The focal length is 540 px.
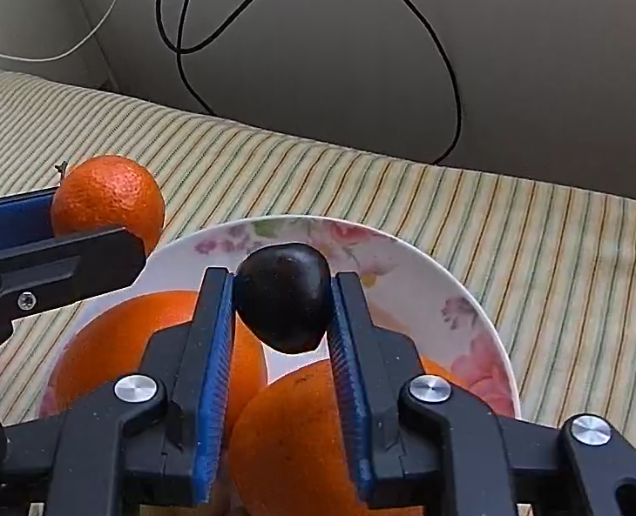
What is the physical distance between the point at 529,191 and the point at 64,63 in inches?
19.81

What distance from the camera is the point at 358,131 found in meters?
0.47

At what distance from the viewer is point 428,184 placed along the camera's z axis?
26.4 cm

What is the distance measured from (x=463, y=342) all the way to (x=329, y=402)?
7.3 centimetres

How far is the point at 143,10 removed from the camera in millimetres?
455

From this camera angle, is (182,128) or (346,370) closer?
(346,370)

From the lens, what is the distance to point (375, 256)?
0.696 feet

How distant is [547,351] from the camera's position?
0.21 metres

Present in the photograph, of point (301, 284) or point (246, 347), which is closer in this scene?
point (301, 284)

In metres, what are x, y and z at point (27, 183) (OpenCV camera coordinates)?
(-0.189, -0.043, 0.311)

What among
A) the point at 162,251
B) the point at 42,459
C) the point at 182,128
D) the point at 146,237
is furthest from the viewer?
the point at 182,128

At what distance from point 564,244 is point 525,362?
0.06m

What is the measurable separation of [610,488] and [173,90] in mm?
557

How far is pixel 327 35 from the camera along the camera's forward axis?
0.40m

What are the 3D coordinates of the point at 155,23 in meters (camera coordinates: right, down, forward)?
(-0.155, -0.221, 0.458)

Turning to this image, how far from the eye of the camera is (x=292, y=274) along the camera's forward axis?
0.11m

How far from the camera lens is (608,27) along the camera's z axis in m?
0.29

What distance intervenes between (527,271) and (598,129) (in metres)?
0.20

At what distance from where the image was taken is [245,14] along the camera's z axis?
40.7 cm

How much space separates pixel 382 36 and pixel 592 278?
0.25 m

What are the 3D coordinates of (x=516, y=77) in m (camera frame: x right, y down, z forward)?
(0.147, -0.126, 0.356)

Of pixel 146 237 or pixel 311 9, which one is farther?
pixel 311 9

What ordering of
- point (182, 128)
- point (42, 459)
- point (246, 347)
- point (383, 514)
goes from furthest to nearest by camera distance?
point (182, 128)
point (246, 347)
point (383, 514)
point (42, 459)
